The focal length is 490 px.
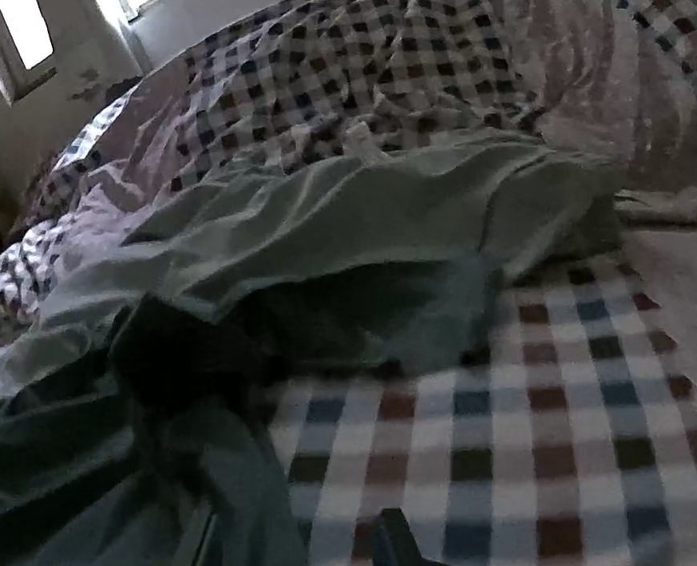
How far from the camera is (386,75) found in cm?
72.0

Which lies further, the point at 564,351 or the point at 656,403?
the point at 564,351

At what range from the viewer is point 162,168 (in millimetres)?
765

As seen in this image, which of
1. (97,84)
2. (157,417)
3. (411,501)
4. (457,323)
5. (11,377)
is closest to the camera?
(411,501)

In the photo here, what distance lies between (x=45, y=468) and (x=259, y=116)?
584 millimetres

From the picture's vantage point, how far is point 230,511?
0.766ft

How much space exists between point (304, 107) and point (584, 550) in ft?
2.331

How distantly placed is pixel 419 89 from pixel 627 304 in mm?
431

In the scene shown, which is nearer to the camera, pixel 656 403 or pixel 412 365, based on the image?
pixel 656 403

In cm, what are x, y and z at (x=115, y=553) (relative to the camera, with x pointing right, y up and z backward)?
(-14.1, -15.9, -24.1)

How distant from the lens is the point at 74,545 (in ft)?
0.814

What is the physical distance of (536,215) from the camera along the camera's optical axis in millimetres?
411

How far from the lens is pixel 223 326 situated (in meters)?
0.331

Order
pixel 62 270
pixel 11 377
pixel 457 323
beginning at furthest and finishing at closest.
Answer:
pixel 62 270
pixel 11 377
pixel 457 323

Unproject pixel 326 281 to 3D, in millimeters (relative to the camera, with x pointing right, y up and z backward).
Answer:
(-18, 1, -396)

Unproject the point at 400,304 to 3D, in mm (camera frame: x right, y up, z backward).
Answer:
(42, -17, -400)

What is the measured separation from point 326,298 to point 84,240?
51.5 cm

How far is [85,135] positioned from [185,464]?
3.102ft

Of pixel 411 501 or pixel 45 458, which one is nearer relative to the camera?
pixel 411 501

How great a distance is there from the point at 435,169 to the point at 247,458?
13.05 inches

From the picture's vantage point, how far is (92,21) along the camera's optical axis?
3.376 feet

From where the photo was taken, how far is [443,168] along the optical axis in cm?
47.3

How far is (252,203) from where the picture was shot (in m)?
0.570
